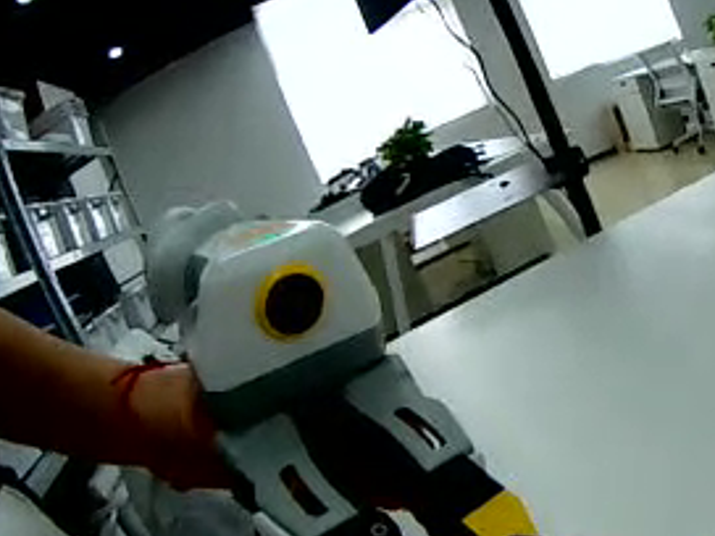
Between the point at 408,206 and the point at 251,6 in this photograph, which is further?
the point at 251,6

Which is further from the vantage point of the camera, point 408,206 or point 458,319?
point 408,206

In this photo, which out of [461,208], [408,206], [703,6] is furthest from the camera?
[703,6]

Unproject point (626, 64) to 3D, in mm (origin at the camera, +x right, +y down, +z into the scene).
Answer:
(2443, -1995, 4566)

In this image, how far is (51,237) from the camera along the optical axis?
2.14 meters

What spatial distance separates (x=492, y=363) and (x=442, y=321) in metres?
0.20

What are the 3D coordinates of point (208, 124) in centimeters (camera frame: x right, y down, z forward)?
(-134.0, -120.7, 460.8)

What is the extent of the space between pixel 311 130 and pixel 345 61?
0.64 metres

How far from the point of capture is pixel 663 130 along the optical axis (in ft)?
13.47

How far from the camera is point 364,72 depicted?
14.826 feet

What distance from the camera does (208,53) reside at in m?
4.53

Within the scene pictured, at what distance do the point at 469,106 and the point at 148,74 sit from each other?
288.6 centimetres

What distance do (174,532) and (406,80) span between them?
15.058 feet

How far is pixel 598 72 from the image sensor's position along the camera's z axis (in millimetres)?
4599

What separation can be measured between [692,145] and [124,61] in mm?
5046

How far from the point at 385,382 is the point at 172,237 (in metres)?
0.10

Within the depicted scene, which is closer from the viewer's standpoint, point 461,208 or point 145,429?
point 145,429

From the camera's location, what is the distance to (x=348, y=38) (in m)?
4.47

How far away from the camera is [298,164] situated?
182.42 inches

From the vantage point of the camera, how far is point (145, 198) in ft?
15.34

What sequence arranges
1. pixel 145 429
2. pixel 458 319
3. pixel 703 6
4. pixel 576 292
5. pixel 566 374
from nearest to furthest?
pixel 145 429 < pixel 566 374 < pixel 576 292 < pixel 458 319 < pixel 703 6

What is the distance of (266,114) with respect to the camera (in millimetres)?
4581

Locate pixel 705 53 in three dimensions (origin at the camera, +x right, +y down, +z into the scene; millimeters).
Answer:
(2390, -1612, 3199)
